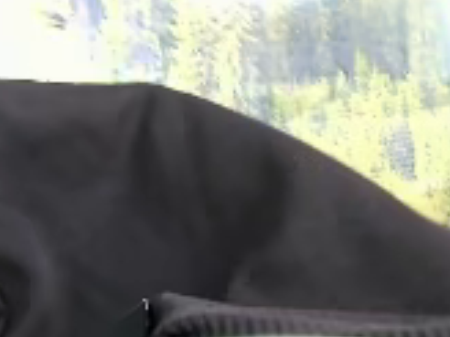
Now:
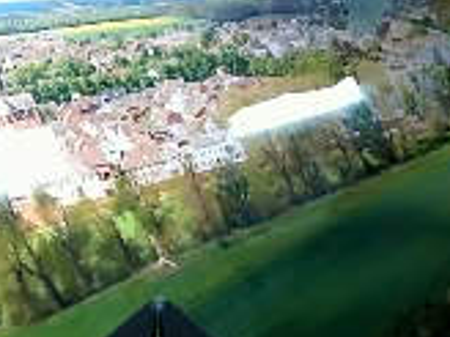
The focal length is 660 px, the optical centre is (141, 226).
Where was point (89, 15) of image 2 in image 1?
out of view
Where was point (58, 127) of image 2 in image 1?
out of view
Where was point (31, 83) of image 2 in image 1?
out of view
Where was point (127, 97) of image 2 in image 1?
out of view
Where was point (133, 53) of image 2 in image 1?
out of view
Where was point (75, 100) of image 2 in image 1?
out of view
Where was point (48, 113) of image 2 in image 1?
out of view
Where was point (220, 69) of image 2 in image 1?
out of view
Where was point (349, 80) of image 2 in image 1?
out of view
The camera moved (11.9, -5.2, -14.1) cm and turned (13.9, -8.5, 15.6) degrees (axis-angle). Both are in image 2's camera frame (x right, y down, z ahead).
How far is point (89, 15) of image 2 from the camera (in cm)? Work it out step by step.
In image 1: out of view, so can't triangulate
Depth by eye ≈ 63.6 cm
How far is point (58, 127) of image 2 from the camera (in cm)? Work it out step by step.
In image 1: out of view, so can't triangulate
Depth by eye ≈ 58.2 cm
